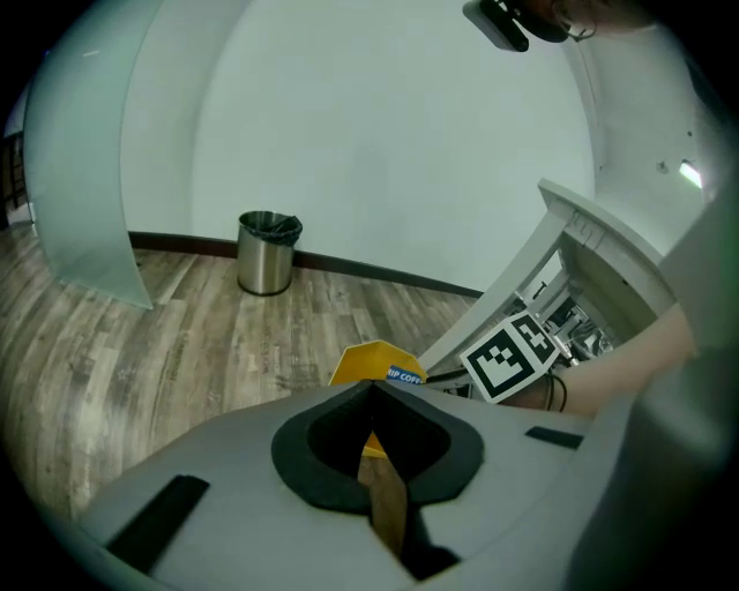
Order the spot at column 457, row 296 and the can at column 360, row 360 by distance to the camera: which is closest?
can at column 360, row 360

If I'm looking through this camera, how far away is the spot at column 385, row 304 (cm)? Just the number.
101.6

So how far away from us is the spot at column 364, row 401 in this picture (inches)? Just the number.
3.6

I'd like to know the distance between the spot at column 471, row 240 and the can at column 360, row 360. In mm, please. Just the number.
1308

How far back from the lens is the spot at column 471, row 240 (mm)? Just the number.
1232

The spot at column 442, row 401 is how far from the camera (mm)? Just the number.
75

